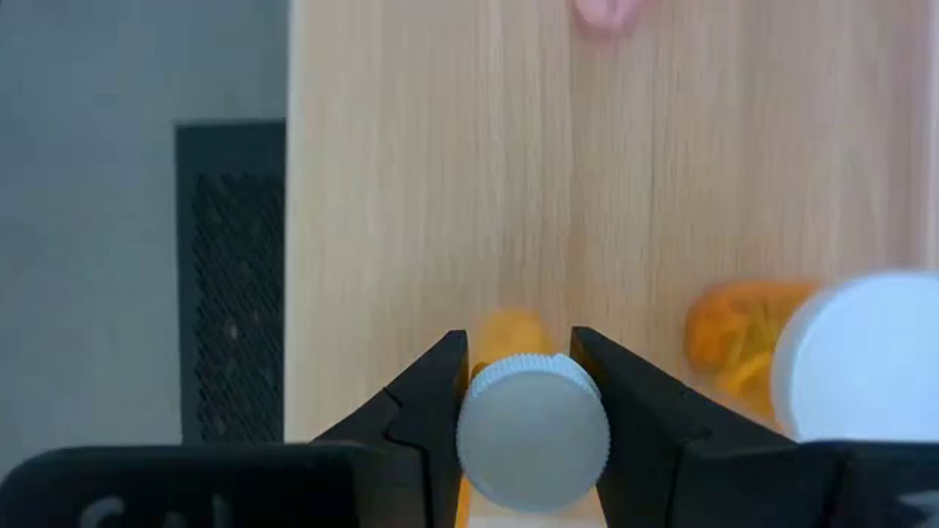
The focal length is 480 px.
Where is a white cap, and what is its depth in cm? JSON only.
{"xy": [533, 430], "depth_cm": 7.5}
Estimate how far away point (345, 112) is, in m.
0.16
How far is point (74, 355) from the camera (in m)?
1.24
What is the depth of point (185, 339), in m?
0.61
